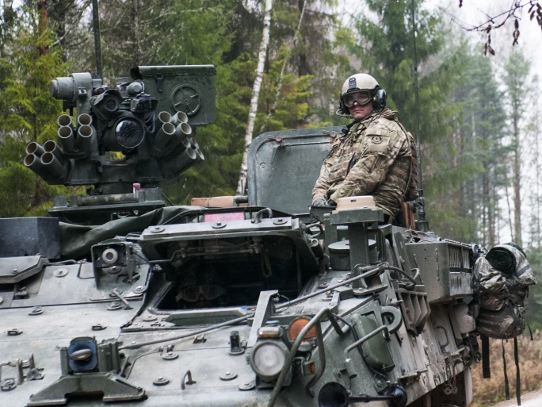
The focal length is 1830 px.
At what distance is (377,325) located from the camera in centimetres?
1103

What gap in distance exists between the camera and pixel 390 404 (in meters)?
10.4

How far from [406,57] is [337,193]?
28.3m

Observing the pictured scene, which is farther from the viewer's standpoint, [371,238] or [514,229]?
[514,229]

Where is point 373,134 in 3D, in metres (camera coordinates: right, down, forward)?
(0.87, -0.58, 15.49)

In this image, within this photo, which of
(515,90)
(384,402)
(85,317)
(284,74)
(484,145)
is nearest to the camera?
(384,402)

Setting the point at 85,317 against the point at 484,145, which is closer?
the point at 85,317

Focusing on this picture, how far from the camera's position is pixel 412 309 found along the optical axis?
1315cm

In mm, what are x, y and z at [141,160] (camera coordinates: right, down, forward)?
(-1280, -423, 18040)

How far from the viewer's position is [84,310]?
12883 millimetres

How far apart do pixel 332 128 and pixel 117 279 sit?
6811mm

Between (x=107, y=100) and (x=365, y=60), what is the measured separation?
86.5 ft

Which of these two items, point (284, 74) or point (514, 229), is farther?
point (514, 229)

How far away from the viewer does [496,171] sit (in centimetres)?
6542

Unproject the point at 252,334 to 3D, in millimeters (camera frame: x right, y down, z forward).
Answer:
(-108, 757, 10578)

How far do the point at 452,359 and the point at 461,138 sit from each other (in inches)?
1626

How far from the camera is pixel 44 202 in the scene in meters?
28.4

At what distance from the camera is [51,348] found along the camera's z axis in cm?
1149

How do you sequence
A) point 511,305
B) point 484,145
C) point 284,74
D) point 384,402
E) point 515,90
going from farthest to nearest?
point 515,90, point 484,145, point 284,74, point 511,305, point 384,402

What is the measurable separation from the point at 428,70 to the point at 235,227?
54289 mm

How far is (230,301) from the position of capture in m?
13.3

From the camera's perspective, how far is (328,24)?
150ft

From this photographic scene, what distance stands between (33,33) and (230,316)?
18005 mm
